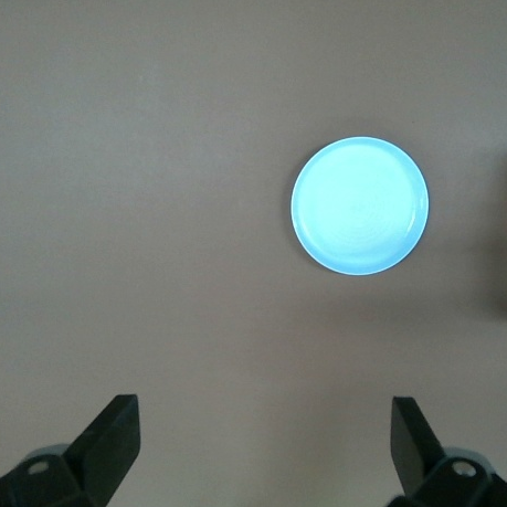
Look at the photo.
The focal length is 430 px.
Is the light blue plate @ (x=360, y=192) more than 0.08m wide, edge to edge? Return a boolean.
True
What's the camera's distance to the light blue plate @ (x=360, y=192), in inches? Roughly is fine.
Roughly 23in from the viewpoint.
